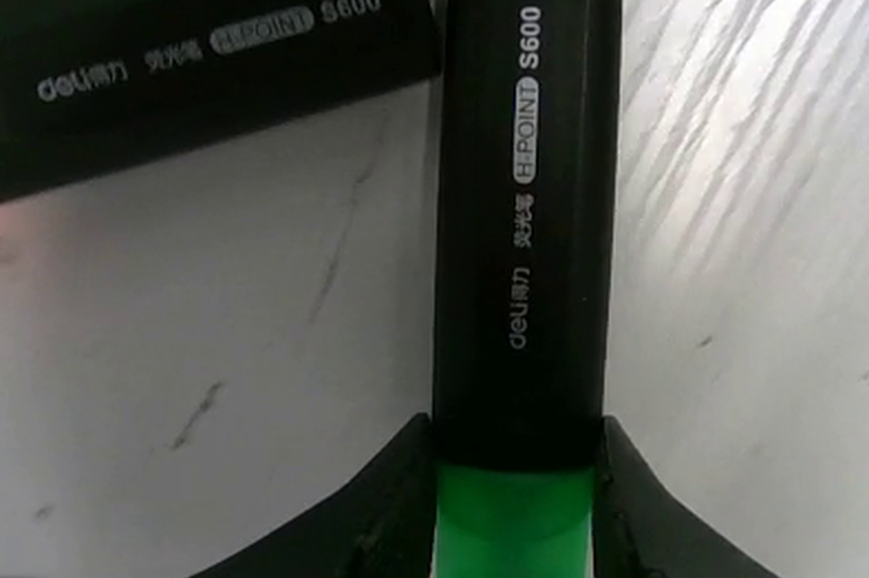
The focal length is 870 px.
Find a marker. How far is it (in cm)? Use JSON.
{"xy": [530, 36], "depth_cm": 11.6}
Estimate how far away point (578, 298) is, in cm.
12.6
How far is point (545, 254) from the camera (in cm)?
12.3
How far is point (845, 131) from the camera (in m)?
0.133
